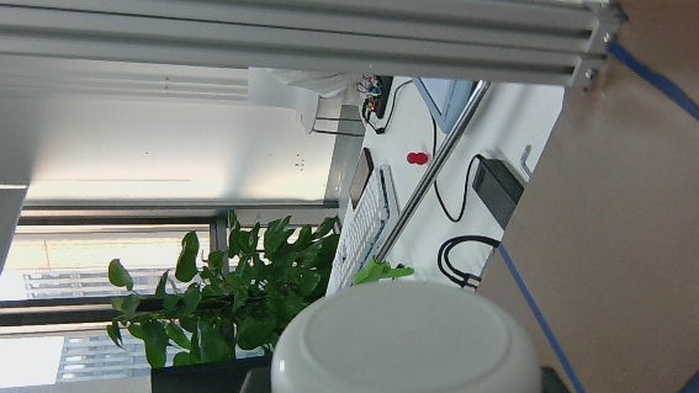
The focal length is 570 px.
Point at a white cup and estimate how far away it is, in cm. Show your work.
Location: (406, 380)
Opposite edges: (271, 382), (540, 382)
Span in pixels = 540 - 271 = 269 px
Physical span ~ 5.6 cm
Depth = focal length * physical span / span in pixels = 570 * 5.6 / 269 = 11.9 cm
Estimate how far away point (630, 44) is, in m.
0.438
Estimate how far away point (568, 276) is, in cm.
51.3
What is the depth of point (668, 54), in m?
0.406
